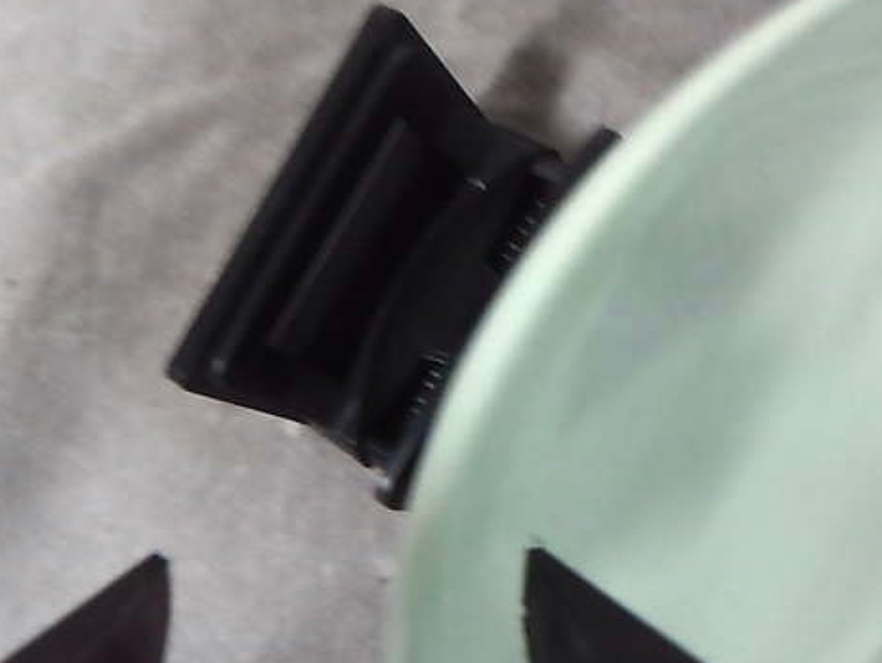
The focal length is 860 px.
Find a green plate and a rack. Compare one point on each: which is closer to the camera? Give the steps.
Green plate: pixel (709, 398), depth ≈ 15.7 cm
Rack: pixel (346, 283), depth ≈ 26.0 cm
Compare the depths: 15.7 < 26.0
Closer to the camera: green plate
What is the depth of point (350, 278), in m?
0.259
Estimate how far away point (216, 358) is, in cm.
24.0
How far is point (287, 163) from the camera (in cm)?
23.7
